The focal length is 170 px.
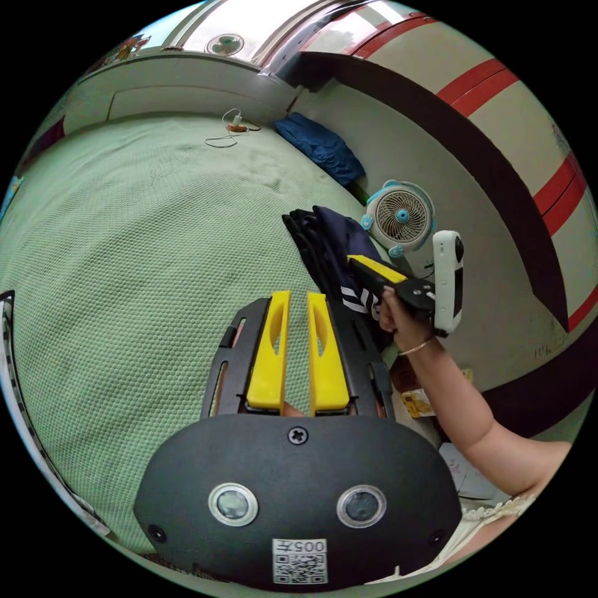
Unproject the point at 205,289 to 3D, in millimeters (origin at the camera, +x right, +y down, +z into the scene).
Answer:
(-151, -22, 249)

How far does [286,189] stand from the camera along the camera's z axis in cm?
51.1

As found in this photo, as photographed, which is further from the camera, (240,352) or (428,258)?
(428,258)

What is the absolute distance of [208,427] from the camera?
4.6 centimetres

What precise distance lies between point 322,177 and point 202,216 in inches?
28.54

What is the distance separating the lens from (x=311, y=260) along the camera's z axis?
1.215ft

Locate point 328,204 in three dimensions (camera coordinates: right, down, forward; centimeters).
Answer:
(10.1, -38.6, 62.0)

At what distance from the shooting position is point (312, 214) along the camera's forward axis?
1.306 ft

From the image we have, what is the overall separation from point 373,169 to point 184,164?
38.10 inches

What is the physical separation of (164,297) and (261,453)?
259 mm

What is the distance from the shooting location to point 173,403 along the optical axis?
165 mm

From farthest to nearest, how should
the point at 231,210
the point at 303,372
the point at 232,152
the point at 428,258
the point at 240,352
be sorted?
1. the point at 428,258
2. the point at 232,152
3. the point at 231,210
4. the point at 303,372
5. the point at 240,352

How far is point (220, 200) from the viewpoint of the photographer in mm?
342

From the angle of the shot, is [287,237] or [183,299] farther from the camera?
[287,237]

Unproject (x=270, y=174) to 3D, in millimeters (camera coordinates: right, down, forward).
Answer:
(-115, -452, 514)

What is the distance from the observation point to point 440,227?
2.374 ft

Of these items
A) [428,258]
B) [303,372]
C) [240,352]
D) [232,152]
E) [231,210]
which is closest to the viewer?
[240,352]

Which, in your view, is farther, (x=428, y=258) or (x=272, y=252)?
(x=428, y=258)

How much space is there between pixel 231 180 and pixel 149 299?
394 millimetres

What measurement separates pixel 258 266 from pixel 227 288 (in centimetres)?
7.7

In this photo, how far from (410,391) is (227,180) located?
5.284ft

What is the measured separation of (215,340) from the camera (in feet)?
0.747

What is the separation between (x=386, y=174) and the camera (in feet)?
2.538
